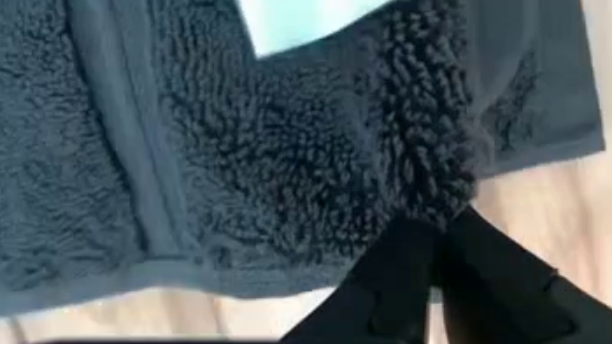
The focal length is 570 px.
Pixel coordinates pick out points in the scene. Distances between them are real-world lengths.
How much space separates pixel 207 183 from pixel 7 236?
0.226 ft

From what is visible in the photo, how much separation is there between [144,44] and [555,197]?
14.4 centimetres

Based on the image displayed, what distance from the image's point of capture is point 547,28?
0.171 metres

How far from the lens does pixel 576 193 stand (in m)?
0.191

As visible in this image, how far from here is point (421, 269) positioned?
2.97 inches

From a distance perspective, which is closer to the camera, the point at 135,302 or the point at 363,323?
the point at 363,323

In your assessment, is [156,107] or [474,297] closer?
[474,297]

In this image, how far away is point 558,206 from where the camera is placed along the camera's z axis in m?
0.193

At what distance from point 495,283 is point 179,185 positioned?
0.126 metres

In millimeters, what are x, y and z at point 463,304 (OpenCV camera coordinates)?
(24, 20, 83)

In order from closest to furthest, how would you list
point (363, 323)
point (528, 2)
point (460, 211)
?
point (363, 323), point (460, 211), point (528, 2)

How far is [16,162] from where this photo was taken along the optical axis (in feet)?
0.620

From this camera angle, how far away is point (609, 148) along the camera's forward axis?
186 mm

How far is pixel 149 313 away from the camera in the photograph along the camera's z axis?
208 millimetres

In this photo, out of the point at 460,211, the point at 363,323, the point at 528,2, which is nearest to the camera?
the point at 363,323

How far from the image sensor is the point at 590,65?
175 millimetres

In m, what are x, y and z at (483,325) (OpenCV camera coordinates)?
(0.023, 0.020, 0.073)

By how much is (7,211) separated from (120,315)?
5.0 cm

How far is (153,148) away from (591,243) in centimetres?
15.3

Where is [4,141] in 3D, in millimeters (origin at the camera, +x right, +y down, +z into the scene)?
(-91, -10, 188)

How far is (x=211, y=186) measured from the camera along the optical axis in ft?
0.576

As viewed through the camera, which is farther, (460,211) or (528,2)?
(528,2)

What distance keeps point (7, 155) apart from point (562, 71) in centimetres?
17.7
